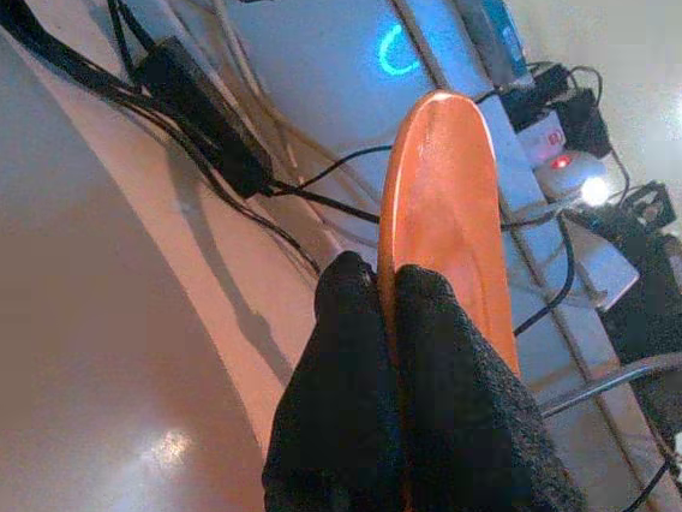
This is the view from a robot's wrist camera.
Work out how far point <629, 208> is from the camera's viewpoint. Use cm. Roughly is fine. 76
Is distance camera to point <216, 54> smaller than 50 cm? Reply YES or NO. YES
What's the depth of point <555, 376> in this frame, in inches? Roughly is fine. 23
